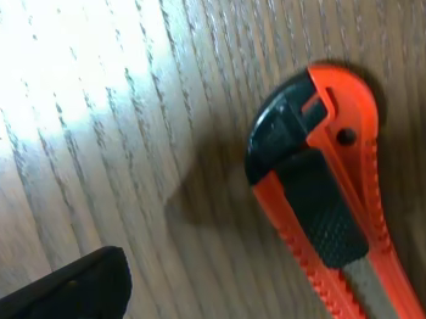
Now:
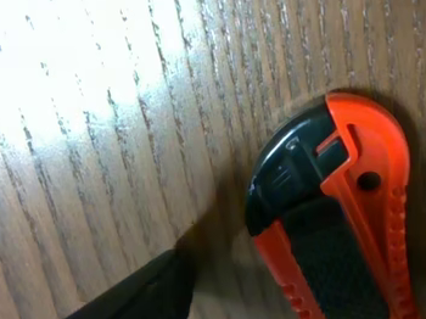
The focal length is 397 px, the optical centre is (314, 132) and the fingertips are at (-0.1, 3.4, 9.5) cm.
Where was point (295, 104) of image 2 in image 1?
[282, 75]
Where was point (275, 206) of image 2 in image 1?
[270, 159]
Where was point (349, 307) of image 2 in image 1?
[336, 243]
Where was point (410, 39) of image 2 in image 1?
[375, 18]
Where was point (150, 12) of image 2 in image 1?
[160, 2]
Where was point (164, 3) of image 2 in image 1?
out of view
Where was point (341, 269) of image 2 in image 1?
[327, 211]
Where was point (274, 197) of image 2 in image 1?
[268, 151]
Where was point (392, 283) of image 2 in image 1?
[370, 221]
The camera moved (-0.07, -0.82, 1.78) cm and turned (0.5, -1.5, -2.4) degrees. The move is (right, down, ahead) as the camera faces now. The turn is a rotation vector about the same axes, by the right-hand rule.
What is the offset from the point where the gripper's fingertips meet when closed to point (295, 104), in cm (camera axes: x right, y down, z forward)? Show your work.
In image 1: (282, 75)
Lens distortion: small
Without the rotation = (282, 75) rotated by (-0.5, 1.5, 2.4) degrees = (295, 78)
Shift in y = 78 - 104 = -26 px
Pixels from centre = 78 - 132 = -54 px
Depth = (focal length * move down - pixels from centre * move ahead) / shift = (397 * (-0.82) - (-54) * 1.78) / (-26) = (-325.54 - (-96.12)) / (-26) = -229.42 / (-26) = 8.8 cm
Right of the camera = (x - centre x) * depth / focal length = (295 - 314) * 8.8 / 397 = -0.4 cm
Down from the camera = (y - centre y) * depth / focal length = (104 - 132) * 8.8 / 397 = -0.6 cm
From the fingertips = (right, down, depth) - fingertips = (-0.4, -0.6, 8.8) - (-0.1, 3.4, 9.5) = (-0.3, -4.0, -0.7) cm
Between the fingers? no
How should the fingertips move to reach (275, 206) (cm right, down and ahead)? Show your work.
In image 1: (270, 159)
Lens distortion: small
Without the rotation = (270, 159) rotated by (-0.5, 1.5, 2.4) degrees = (279, 161)
Shift in y = 161 - 206 = -45 px
Pixels from centre = 161 - 132 = 29 px
Depth = (focal length * move down - pixels from centre * move ahead) / shift = (397 * (-0.82) - 29 * 1.78) / (-45) = (-325.54 - 51.62) / (-45) = -377.16 / (-45) = 8.4 cm
Right of the camera = (x - centre x) * depth / focal length = (275 - 314) * 8.4 / 397 = -0.8 cm
Down from the camera = (y - centre y) * depth / focal length = (206 - 132) * 8.4 / 397 = 1.6 cm
From the fingertips = (right, down, depth) - fingertips = (-0.8, 1.6, 8.4) - (-0.1, 3.4, 9.5) = (-0.7, -1.8, -1.1) cm
Between the fingers? no
